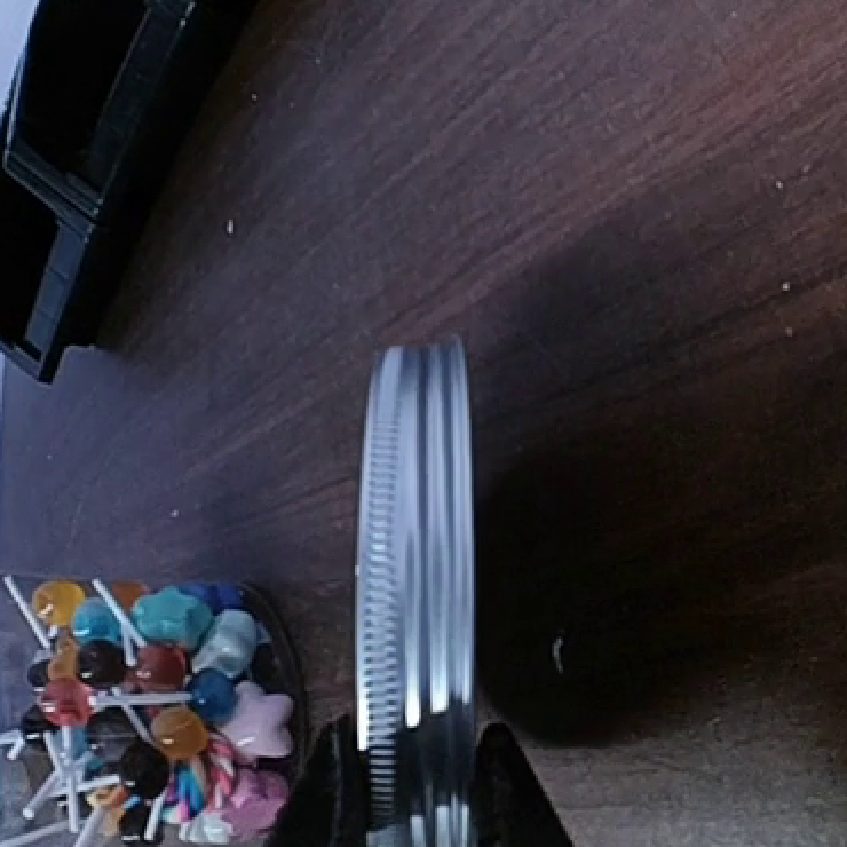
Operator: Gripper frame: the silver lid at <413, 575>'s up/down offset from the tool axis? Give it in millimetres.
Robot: up 30
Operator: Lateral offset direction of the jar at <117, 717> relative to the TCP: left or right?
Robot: left
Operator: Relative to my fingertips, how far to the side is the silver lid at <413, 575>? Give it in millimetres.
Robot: left 1
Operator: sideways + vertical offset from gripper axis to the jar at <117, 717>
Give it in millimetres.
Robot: left 76 and down 71
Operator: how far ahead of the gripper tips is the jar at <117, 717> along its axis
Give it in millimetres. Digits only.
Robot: 57
